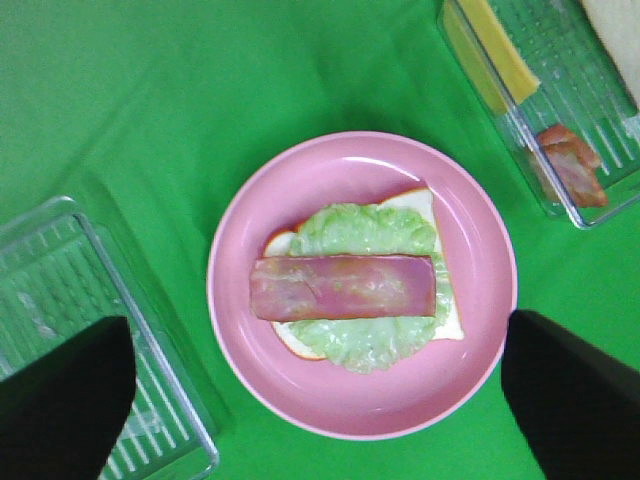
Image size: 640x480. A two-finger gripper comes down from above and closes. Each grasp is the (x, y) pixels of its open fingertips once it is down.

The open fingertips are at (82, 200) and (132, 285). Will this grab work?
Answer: Yes

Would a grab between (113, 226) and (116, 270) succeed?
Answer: No

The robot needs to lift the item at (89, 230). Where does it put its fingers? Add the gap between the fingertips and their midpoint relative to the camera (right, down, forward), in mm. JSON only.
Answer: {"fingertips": [[93, 253], [136, 243]], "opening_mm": 30, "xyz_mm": [-142, 21, 346]}

